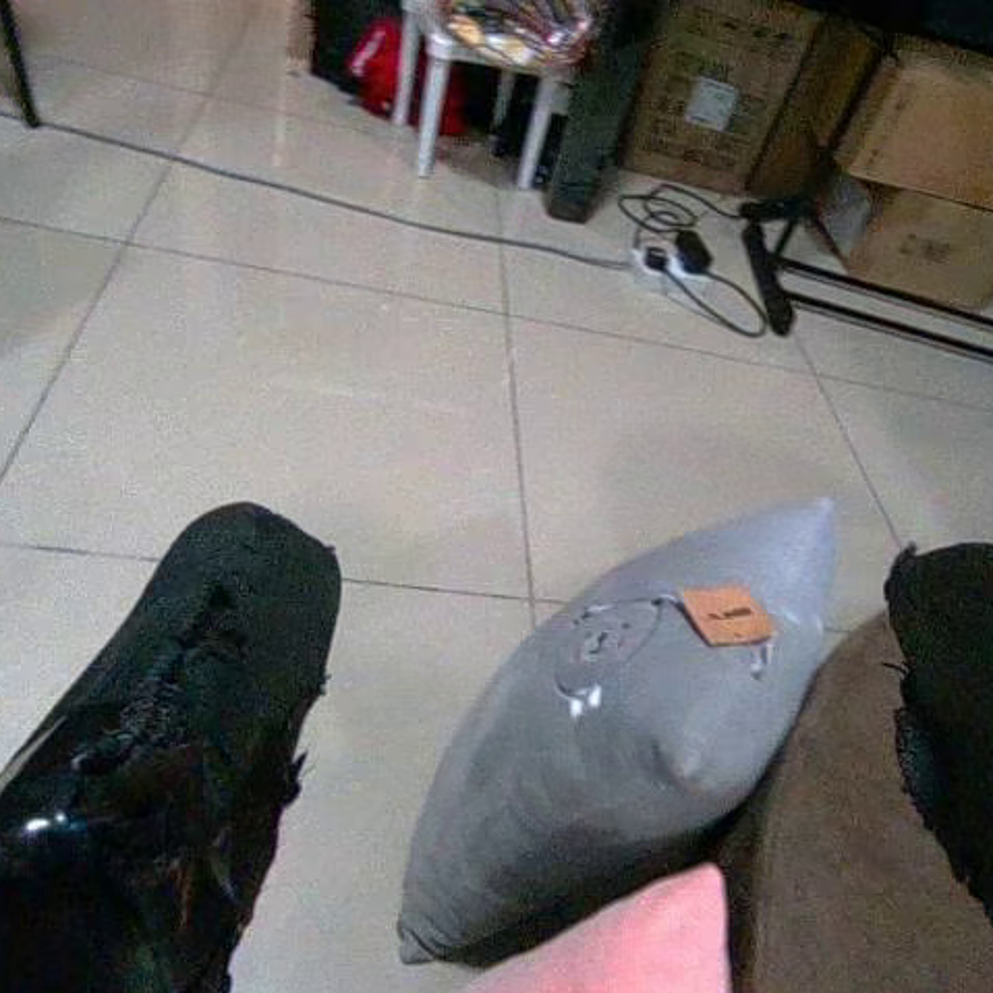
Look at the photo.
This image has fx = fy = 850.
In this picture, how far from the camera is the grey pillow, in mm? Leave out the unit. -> 445
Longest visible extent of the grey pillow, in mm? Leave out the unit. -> 469
